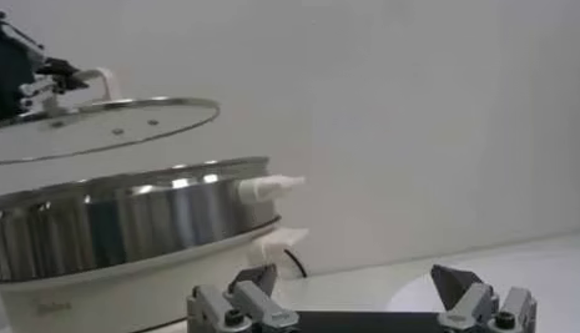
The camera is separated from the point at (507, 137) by 0.702m.
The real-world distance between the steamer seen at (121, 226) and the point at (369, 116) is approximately 0.502m.
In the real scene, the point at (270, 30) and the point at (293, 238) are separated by 0.470m, point to point.
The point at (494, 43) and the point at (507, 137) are 0.169m apart.
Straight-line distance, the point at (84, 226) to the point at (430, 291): 0.403m.
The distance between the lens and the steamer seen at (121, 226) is 0.345m.
